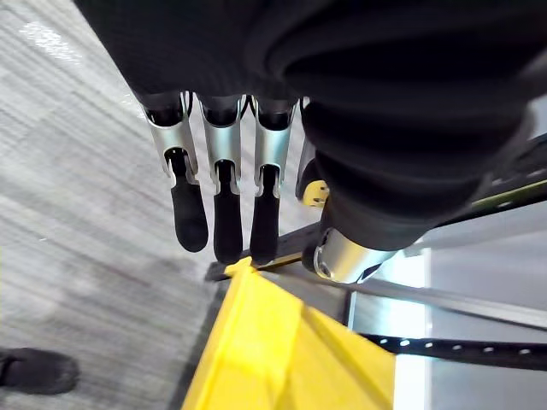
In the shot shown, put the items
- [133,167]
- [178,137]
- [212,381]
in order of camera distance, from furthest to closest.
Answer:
[133,167] → [212,381] → [178,137]

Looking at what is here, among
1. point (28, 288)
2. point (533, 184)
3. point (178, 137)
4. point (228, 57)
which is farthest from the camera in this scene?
point (28, 288)

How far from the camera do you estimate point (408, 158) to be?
6.2cm

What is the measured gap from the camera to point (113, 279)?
520mm

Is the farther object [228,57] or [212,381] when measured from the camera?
[212,381]

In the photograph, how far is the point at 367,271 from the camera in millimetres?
154

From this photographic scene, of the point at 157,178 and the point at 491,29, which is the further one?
the point at 157,178

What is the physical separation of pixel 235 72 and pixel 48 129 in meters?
0.659

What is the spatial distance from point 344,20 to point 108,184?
0.639m

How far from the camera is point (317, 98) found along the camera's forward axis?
0.062 m

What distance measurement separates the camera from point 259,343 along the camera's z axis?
0.400 meters

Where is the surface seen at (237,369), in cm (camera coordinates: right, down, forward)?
(-6.1, 22.1, 37.3)

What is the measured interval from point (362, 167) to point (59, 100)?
723 mm

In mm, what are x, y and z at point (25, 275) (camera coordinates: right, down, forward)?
(-444, 104, 448)

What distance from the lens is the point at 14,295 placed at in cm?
43.3

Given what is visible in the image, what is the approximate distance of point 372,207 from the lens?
3.30 inches

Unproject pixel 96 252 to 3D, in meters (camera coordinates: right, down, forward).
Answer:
(-0.365, 0.073, 0.515)

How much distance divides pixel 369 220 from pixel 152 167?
2.081 ft

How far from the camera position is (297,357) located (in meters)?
0.424

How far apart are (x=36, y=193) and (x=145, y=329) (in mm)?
334

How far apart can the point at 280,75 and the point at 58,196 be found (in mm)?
618

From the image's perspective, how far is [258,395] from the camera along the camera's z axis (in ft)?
1.229

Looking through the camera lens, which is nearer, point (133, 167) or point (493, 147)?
point (493, 147)
